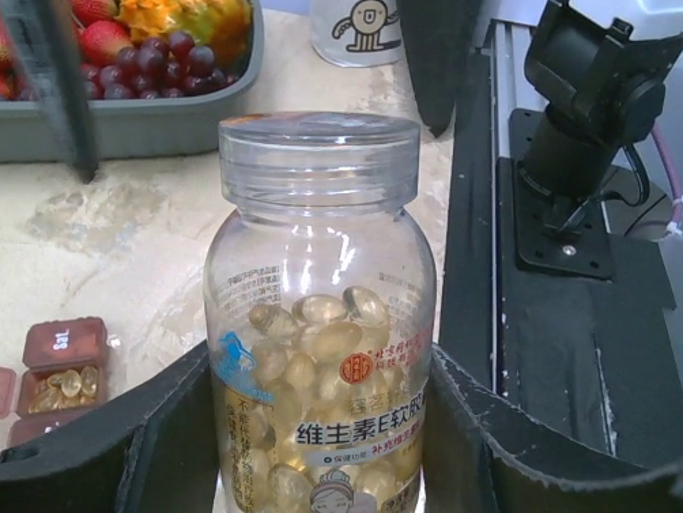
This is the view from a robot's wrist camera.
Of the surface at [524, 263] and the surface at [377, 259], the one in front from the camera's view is the surface at [377, 259].
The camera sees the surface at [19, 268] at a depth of 34.8 centimeters.
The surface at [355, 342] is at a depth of 9.9 centimeters.
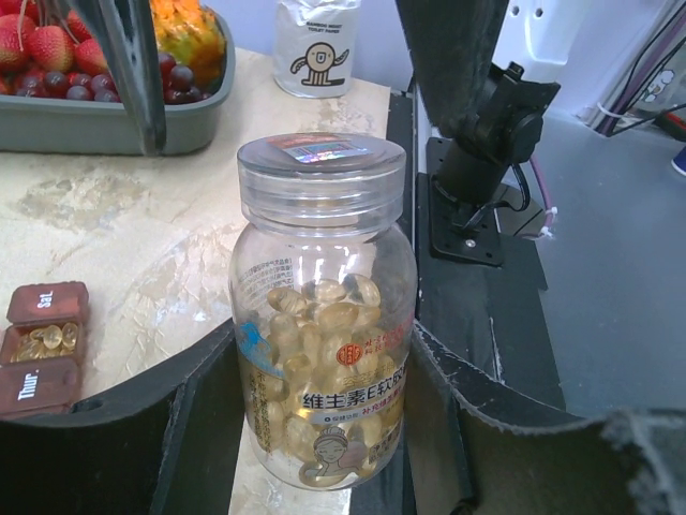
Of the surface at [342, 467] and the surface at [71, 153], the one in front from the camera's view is the surface at [342, 467].
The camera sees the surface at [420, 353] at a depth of 10.9 centimeters.
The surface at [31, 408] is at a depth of 21.8 centimeters.
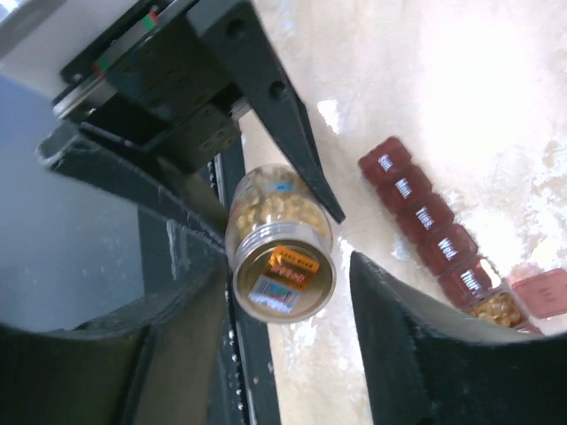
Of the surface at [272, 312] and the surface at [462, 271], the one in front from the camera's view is the surface at [272, 312].
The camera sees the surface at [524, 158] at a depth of 26.7 centimeters.
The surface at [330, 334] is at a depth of 32.1 centimeters.
